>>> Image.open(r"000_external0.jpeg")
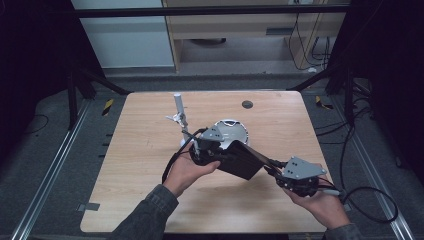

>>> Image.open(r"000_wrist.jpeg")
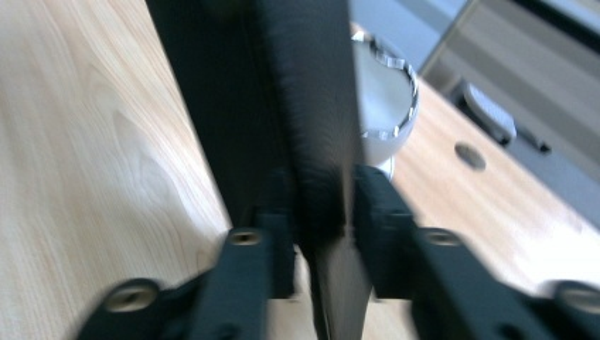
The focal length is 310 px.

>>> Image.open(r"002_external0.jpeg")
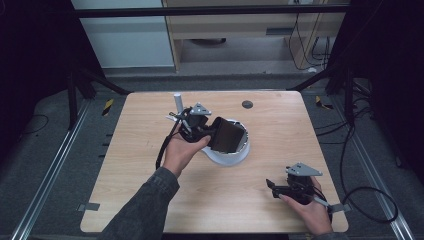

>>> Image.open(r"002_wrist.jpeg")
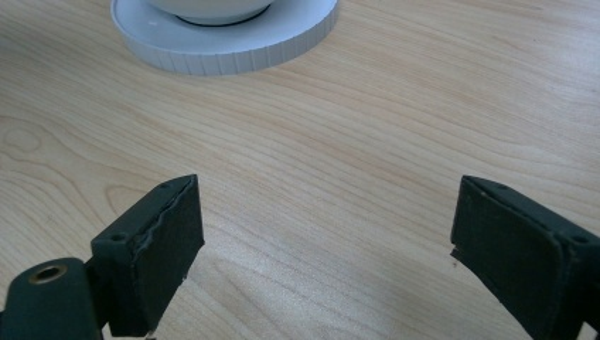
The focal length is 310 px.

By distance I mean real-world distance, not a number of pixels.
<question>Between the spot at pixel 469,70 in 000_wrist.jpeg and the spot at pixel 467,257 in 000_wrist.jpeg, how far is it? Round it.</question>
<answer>149 centimetres.</answer>
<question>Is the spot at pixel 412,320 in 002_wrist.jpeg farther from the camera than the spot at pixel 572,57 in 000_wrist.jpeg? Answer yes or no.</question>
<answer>No.</answer>
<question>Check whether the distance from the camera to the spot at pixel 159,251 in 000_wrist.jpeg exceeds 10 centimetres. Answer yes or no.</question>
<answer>Yes.</answer>
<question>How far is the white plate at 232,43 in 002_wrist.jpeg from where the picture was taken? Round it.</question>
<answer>19 centimetres.</answer>
